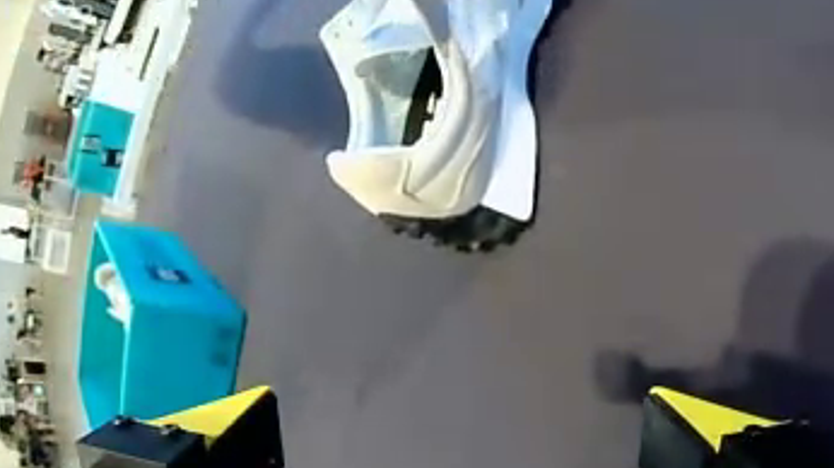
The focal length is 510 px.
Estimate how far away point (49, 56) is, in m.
4.960
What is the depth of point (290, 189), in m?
0.516
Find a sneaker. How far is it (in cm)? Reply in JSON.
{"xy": [447, 75], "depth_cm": 27.9}
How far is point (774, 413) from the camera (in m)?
0.203
